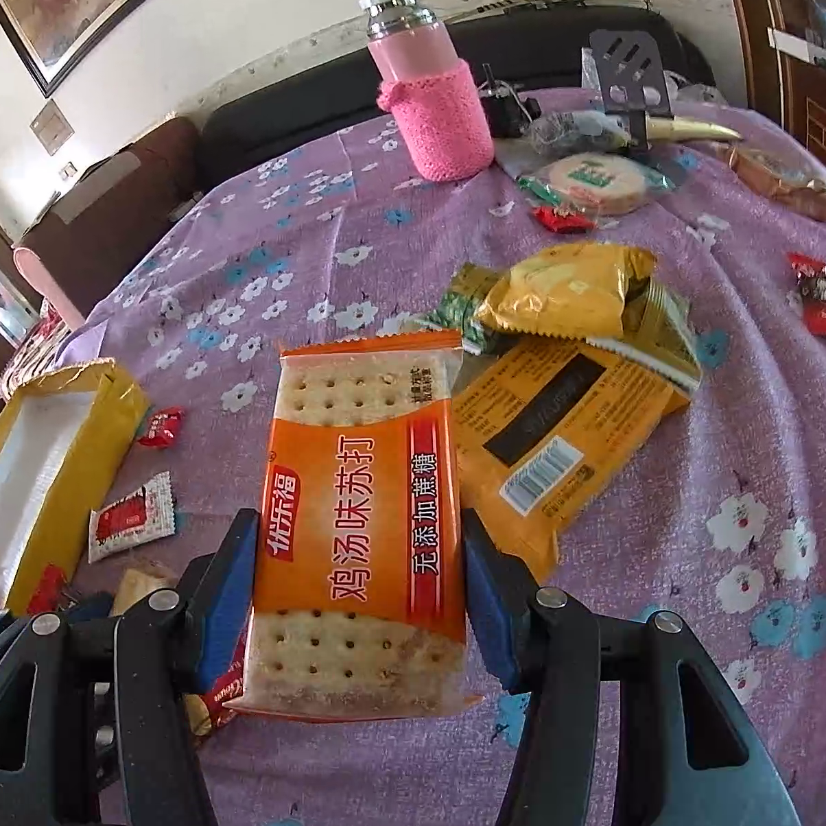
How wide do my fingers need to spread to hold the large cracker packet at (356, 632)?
Somewhere near 0.052 metres.
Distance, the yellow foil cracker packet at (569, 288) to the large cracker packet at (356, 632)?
Somewhere around 0.131 metres.
